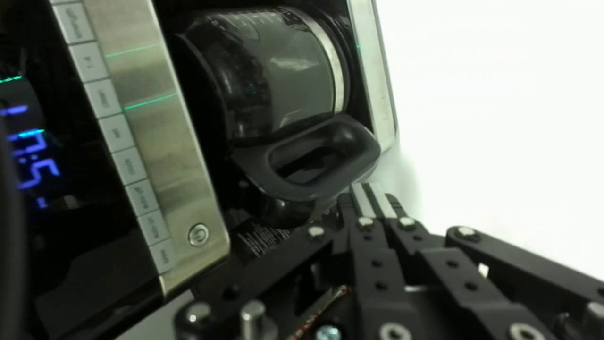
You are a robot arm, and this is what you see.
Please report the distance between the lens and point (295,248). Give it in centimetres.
11.2 cm

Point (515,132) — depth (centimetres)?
28.9 cm

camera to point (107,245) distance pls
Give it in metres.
0.163 m

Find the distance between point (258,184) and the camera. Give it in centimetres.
21.7 cm

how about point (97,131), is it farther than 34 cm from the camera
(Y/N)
N

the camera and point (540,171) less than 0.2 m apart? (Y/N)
N

